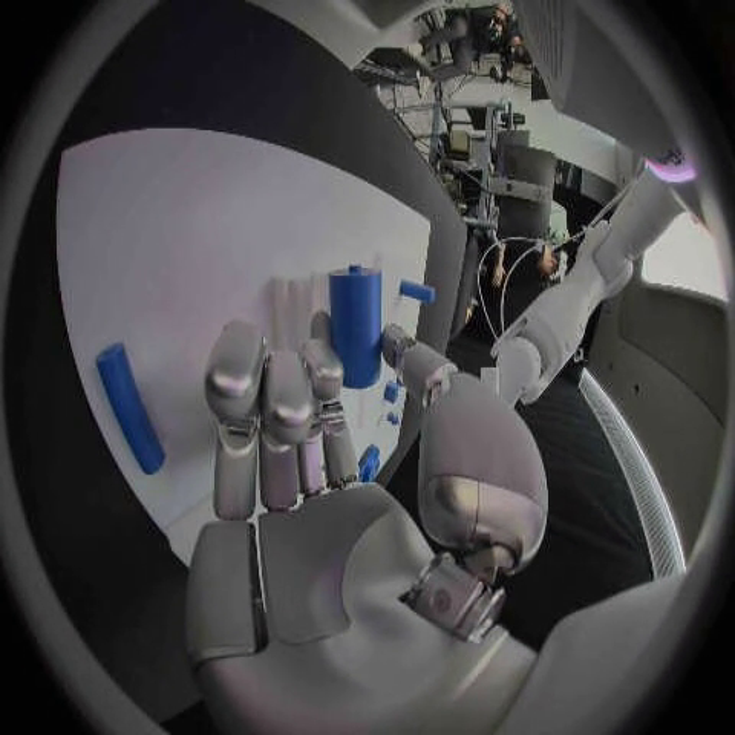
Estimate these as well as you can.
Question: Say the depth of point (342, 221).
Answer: roughly 5.9 inches

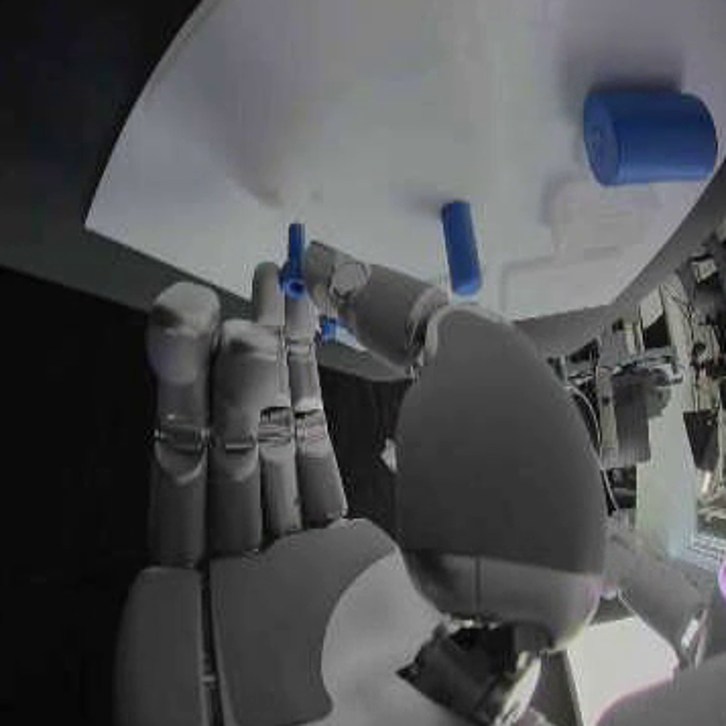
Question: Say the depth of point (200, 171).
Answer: roughly 4.1 inches

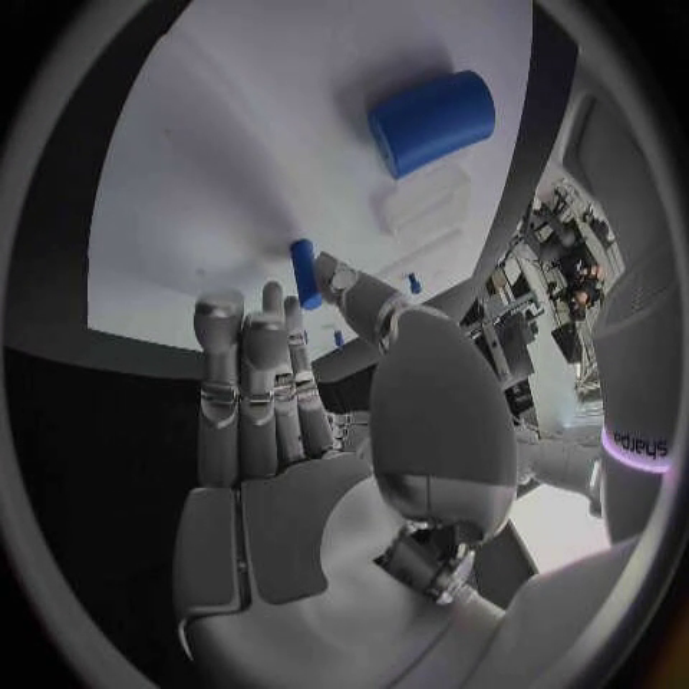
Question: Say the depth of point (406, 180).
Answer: roughly 4.4 inches

